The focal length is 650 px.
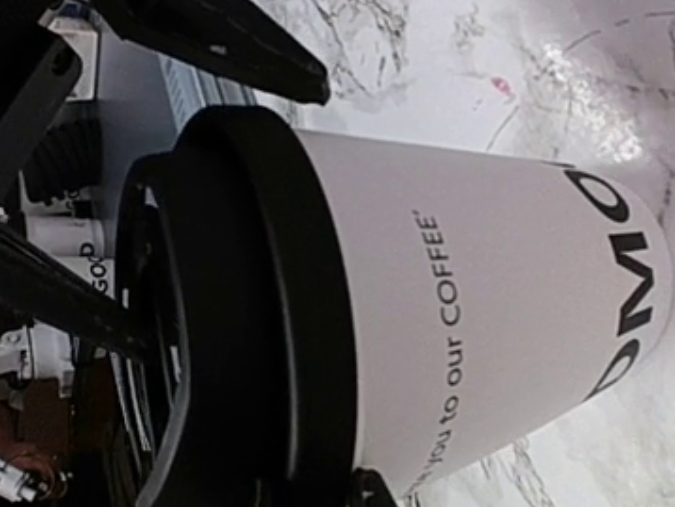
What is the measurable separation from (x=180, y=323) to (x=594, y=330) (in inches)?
3.36

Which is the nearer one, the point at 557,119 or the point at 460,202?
the point at 460,202

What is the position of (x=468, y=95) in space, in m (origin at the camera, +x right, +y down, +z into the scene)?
(0.046, -0.054, 0.217)

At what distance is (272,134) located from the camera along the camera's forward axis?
0.335 ft

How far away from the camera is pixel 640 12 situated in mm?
155

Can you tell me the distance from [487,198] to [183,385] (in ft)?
0.214

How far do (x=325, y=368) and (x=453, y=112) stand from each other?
0.515 feet

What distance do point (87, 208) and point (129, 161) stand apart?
244mm

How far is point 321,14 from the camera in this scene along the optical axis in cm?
29.7

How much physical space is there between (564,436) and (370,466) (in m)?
0.119

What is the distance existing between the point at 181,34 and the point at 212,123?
0.169 feet

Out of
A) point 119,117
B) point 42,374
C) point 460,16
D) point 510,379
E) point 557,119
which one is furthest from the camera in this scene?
point 42,374

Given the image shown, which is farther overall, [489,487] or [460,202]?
[489,487]

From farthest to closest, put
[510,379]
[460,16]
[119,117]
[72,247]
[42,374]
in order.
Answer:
[42,374], [72,247], [119,117], [460,16], [510,379]

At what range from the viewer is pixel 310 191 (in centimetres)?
9.7

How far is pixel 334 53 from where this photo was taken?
289 mm

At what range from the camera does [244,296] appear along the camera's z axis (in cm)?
9.0

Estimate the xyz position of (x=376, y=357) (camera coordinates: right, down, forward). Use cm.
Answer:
(0.6, 1.5, 9.4)

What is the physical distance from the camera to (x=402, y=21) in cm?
24.3

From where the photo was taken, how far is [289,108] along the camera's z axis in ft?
1.079

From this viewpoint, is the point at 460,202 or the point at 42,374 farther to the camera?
the point at 42,374

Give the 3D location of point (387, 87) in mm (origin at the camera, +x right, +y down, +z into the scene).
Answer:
(21, -67, 258)

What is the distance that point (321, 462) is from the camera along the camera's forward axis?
90 mm
